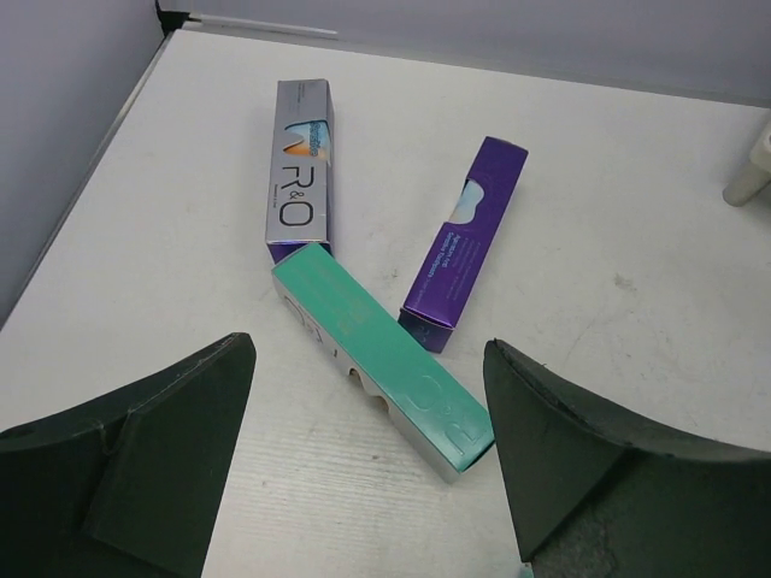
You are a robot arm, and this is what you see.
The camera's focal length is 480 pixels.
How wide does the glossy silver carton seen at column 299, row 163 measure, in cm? It's about 4.9 centimeters across.
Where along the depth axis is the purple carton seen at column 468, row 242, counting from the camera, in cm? I'd say 35.1 centimeters.
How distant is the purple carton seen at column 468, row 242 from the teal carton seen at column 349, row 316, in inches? I'd say 4.1 inches.
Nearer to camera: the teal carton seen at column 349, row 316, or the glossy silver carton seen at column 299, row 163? Should be the teal carton.
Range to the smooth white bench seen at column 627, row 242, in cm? 41.8 centimeters or so.
